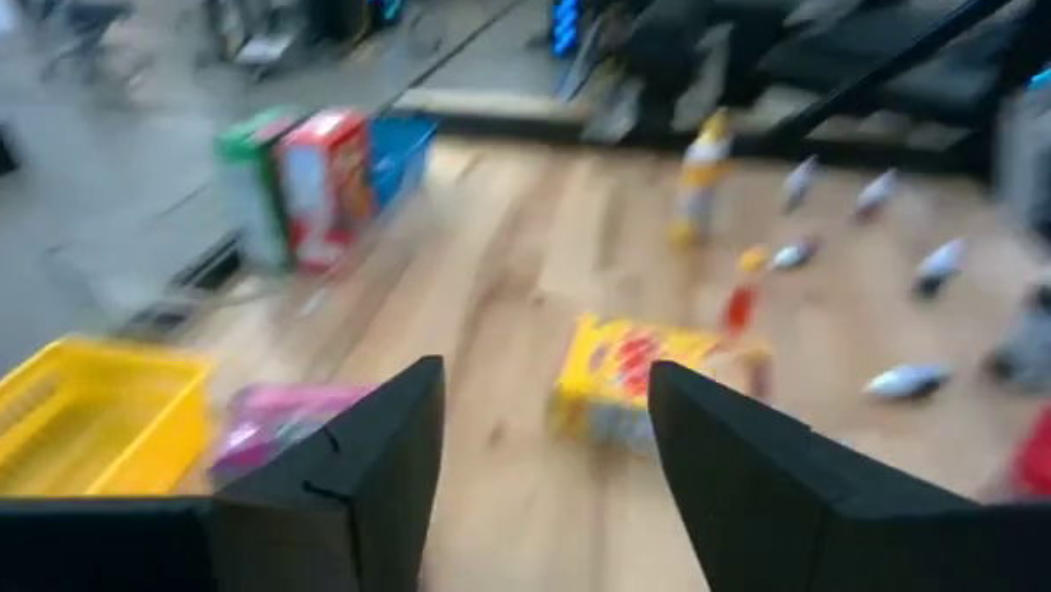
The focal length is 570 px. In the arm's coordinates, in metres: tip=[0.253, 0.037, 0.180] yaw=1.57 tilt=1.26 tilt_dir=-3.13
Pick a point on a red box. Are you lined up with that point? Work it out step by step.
Red box: pixel (323, 147)
Where the gripper would land if it went straight down: below the picture
Gap right in the picture ≈ -0.155 m
Gap up in the picture ≈ 0.353 m
Picture right, in the arm's axes = (cos(yaw), sin(yaw)) = (cos(1.57), sin(1.57)) = (0.001, 1.000)
Picture up, in the arm's axes = (-sin(yaw), cos(yaw)) = (-1.000, 0.001)
Move = gap right · picture right + gap up · picture up = -0.155 · (0.001, 1.000) + 0.353 · (-1.000, 0.001) = (-0.353, -0.155) m
Goal = tip + move = (0.253, 0.037) + (-0.353, -0.155) = (-0.100, -0.118) m
Distance to move = √((-0.353)² + (-0.155)²) = 0.386 m
Lined up (within 0.02 m)? 0.386 ≥ 0.02, so no
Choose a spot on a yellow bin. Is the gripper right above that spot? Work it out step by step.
Yellow bin: pixel (82, 426)
Where the gripper would land if it went straight down: below the picture
Gap right in the picture ≈ -0.291 m
Gap up in the picture ≈ 0.158 m
Picture right, in the arm's axes = (cos(yaw), sin(yaw)) = (cos(1.57), sin(1.57)) = (0.001, 1.000)
Picture up, in the arm's axes = (-sin(yaw), cos(yaw)) = (-1.000, 0.001)
Move = gap right · picture right + gap up · picture up = -0.291 · (0.001, 1.000) + 0.158 · (-1.000, 0.001) = (-0.158, -0.291) m
Goal = tip + move = (0.253, 0.037) + (-0.158, -0.291) = (0.095, -0.254) m
Distance to move = √((-0.158)² + (-0.291)²) = 0.331 m
Lined up (within 0.02 m)? 0.331 ≥ 0.02, so no
